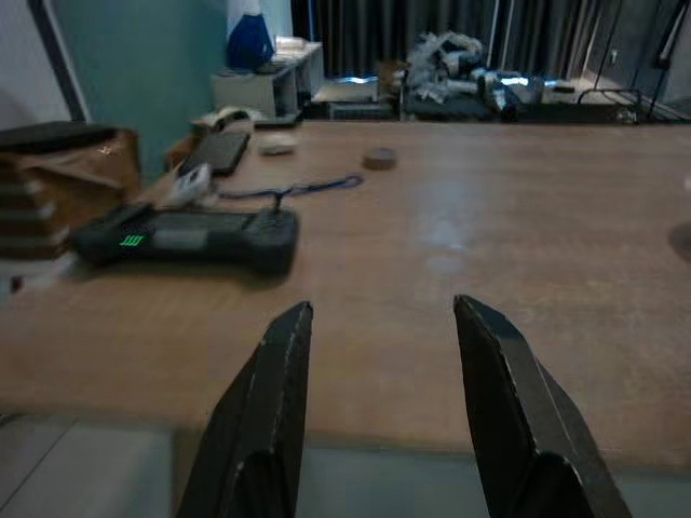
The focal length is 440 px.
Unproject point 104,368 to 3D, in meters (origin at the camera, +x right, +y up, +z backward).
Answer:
(-0.159, -0.071, -0.286)

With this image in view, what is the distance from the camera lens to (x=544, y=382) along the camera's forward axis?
7.5 cm

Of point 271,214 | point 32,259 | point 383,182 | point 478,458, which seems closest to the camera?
point 478,458

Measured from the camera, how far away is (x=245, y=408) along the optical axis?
7.2 cm

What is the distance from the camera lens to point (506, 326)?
0.295 ft

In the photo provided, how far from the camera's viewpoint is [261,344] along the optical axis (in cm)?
8.7

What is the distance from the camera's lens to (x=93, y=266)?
0.387 m

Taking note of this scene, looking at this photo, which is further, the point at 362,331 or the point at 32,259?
the point at 32,259

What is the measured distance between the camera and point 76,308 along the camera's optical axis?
33.7 cm

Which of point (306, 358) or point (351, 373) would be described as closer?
point (306, 358)

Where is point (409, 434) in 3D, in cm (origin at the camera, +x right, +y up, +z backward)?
(3.4, -9.6, -24.2)

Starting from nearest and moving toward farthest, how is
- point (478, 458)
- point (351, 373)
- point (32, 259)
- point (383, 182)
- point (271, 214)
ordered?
point (478, 458), point (351, 373), point (271, 214), point (383, 182), point (32, 259)

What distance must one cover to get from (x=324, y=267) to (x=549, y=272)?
195 mm

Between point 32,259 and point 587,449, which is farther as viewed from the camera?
point 32,259

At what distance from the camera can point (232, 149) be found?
0.637m

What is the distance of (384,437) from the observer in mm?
242

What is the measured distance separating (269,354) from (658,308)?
357 mm

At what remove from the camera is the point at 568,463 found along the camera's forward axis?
6.2 cm

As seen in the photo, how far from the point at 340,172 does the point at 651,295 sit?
37.1 cm

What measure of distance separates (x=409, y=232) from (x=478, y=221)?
0.256 ft

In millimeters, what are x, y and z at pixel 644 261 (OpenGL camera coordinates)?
(265, -2, -392)

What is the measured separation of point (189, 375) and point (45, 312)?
0.143m

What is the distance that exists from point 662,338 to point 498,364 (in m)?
0.303
